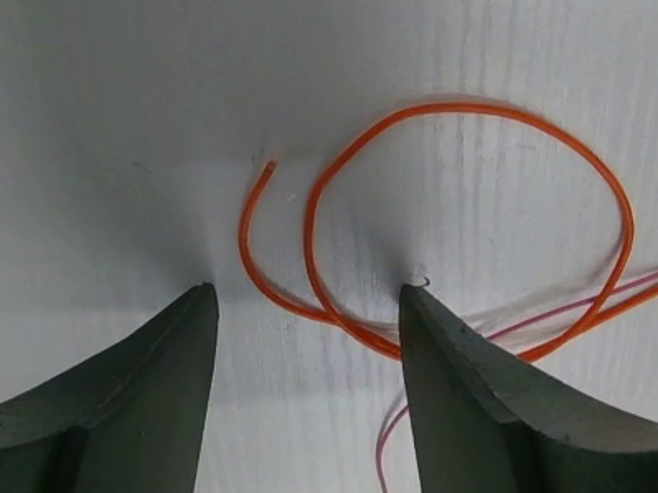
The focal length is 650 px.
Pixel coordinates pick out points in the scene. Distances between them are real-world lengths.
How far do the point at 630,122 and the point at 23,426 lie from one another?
0.392 feet

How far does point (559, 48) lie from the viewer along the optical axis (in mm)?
121

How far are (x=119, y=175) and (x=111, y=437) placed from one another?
0.07 metres

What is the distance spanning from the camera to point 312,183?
13.1 cm

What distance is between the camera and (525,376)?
0.302 feet

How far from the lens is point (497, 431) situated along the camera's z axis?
72 mm

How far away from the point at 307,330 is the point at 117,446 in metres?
0.08

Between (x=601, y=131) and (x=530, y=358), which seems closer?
(x=601, y=131)

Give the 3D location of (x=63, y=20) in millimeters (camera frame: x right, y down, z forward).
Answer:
(-48, -40, 112)

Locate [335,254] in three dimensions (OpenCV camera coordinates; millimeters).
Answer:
(0, 2, 141)

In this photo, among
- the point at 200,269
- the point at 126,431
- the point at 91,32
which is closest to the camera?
the point at 126,431

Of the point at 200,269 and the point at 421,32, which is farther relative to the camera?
the point at 200,269

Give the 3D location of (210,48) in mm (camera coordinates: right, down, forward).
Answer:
(-22, -36, 116)

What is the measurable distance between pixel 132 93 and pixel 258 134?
0.03m

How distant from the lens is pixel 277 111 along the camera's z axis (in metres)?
0.12

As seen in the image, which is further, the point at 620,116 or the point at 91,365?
the point at 620,116

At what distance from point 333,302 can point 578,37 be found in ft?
0.24

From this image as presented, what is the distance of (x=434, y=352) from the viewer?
0.11 metres

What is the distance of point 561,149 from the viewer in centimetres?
13.2

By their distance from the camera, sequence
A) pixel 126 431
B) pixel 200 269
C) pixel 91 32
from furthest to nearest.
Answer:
pixel 200 269 → pixel 91 32 → pixel 126 431

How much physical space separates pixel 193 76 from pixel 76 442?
7.4cm

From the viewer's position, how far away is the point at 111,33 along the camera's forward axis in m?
0.11

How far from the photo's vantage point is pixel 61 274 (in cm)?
13.9
